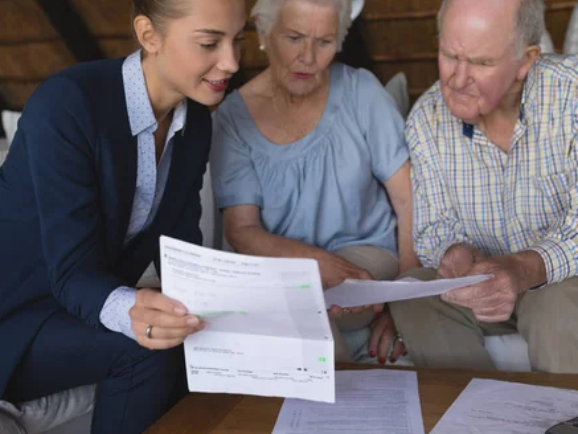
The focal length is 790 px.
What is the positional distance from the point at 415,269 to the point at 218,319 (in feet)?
3.04

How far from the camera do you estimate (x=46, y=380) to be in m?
1.54

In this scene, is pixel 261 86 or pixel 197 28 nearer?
pixel 197 28

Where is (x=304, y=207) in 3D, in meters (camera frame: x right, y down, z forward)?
(0.04, -0.03, 2.16)

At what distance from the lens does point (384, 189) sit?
2259 millimetres

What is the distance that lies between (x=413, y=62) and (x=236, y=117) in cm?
222

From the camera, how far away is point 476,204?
1.93 m

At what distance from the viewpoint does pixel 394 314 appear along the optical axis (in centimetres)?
191

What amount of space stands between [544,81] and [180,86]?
2.87 feet

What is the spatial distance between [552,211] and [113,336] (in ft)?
3.45

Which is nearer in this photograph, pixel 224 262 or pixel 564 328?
pixel 224 262

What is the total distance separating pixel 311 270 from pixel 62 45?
384 centimetres

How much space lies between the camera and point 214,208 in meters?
2.37

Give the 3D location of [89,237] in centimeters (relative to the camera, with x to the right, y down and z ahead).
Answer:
(-35, 4, 141)

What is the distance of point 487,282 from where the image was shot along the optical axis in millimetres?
1529

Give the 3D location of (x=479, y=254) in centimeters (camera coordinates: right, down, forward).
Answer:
(43, 8, 175)

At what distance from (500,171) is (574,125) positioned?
208mm

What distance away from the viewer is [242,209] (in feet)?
7.03

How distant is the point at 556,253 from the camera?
167cm

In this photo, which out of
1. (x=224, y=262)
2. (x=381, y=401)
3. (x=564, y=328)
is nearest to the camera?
(x=224, y=262)

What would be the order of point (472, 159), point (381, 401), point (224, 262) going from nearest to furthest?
point (224, 262) → point (381, 401) → point (472, 159)

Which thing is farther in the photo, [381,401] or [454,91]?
[454,91]

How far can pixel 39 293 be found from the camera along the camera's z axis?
1.54m
